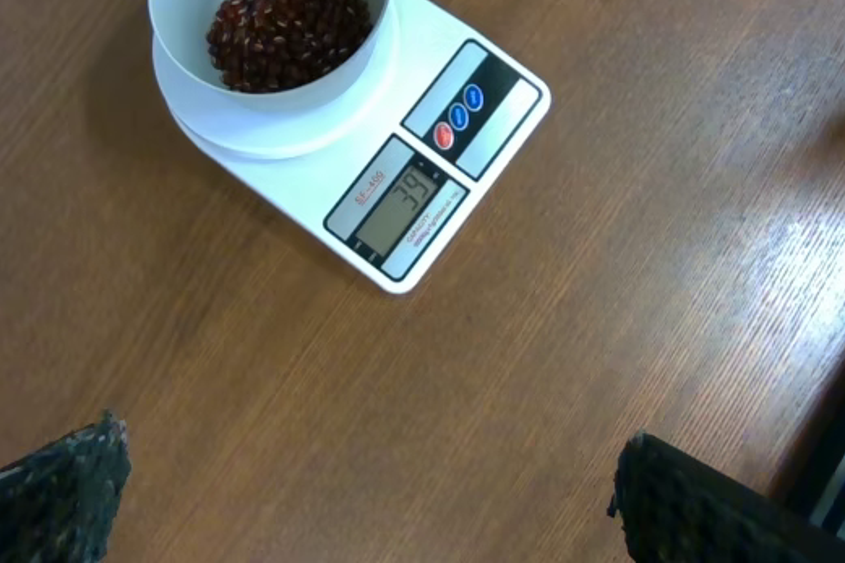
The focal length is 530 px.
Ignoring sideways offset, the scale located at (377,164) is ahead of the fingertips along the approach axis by 23 centimeters.
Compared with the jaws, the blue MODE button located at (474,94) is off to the right.
